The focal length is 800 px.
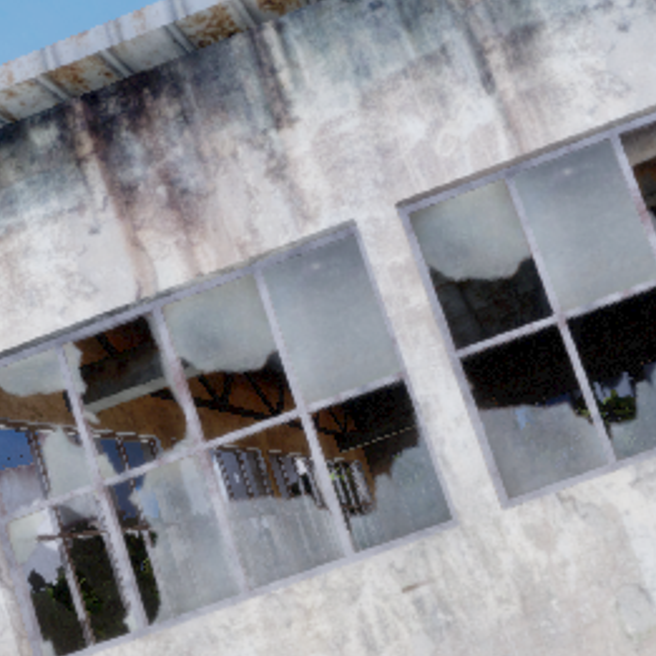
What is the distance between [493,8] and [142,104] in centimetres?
307

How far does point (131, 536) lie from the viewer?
33.0 m

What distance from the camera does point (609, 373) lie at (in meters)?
23.3

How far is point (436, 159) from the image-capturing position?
671 centimetres

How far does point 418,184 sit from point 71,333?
3235 millimetres

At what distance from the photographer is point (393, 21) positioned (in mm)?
7039

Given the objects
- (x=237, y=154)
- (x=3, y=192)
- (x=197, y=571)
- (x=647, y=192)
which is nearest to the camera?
(x=237, y=154)

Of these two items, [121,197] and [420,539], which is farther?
[121,197]

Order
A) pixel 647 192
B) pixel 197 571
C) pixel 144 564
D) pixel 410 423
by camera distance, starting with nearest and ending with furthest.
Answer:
1. pixel 647 192
2. pixel 197 571
3. pixel 410 423
4. pixel 144 564

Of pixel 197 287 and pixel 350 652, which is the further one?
pixel 197 287

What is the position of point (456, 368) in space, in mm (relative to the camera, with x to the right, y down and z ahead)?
(1064, 336, 6488)

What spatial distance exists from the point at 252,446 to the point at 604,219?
8.86 metres

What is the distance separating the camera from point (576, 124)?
6.44m

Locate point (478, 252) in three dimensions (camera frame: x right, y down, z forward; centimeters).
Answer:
(181, -87, 943)

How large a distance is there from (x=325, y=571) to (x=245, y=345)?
4.05 metres

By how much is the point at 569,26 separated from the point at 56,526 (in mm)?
7356

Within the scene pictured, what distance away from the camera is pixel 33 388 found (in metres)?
10.0

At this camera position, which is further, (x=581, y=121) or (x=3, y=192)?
(x=3, y=192)

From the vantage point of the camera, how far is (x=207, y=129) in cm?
731

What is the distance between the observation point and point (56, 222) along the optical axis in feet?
24.7

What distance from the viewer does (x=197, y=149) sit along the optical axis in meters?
7.30

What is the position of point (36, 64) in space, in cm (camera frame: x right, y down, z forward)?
(-224, -206, 733)

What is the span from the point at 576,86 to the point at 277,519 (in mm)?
11349
